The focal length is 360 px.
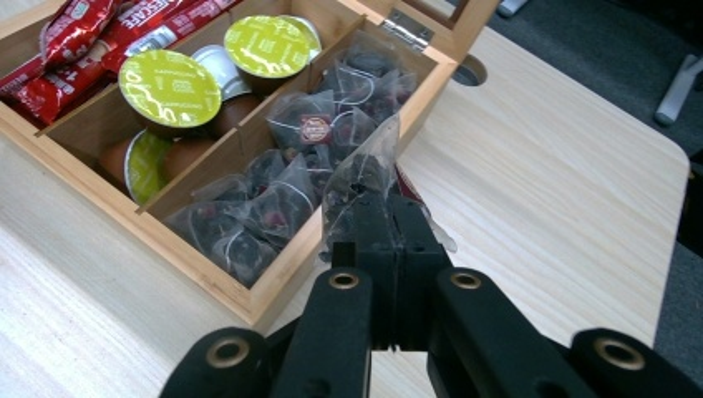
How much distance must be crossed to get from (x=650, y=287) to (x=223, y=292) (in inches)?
13.54

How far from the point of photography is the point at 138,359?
8.42 inches

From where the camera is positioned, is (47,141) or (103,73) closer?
(47,141)

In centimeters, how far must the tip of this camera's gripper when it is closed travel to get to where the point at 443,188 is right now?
20.9

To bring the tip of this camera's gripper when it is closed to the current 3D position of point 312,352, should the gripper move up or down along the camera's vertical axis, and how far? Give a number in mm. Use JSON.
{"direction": "down", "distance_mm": 17}

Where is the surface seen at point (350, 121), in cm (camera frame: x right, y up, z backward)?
(0.0, 5.1, -24.0)

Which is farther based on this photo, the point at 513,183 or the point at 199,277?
the point at 513,183

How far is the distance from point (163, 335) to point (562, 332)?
0.282 m

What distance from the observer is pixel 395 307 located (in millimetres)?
81

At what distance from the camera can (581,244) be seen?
310 millimetres

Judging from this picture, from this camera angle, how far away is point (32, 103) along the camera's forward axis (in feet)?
0.711

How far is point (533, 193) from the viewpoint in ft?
1.064

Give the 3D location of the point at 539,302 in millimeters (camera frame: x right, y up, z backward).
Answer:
(147, -81, -279)

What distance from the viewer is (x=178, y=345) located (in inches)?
8.69

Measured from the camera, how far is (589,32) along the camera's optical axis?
1.653 m

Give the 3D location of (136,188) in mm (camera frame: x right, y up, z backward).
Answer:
(-126, 6, -212)

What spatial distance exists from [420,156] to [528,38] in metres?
1.557

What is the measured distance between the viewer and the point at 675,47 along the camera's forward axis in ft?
5.662

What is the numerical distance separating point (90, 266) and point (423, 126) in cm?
28.0

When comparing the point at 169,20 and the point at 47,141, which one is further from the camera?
the point at 169,20

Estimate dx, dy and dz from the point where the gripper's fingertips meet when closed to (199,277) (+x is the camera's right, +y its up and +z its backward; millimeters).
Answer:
(-80, -31, -57)

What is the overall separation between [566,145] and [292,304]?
0.307m

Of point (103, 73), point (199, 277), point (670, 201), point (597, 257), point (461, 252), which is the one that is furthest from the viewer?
point (670, 201)

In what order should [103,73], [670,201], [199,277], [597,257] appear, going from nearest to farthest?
[199,277]
[103,73]
[597,257]
[670,201]

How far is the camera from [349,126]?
0.237m

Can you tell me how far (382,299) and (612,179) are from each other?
37.0 centimetres

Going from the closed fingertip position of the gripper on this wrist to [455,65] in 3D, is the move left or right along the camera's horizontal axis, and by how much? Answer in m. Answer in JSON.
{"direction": "right", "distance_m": 0.069}
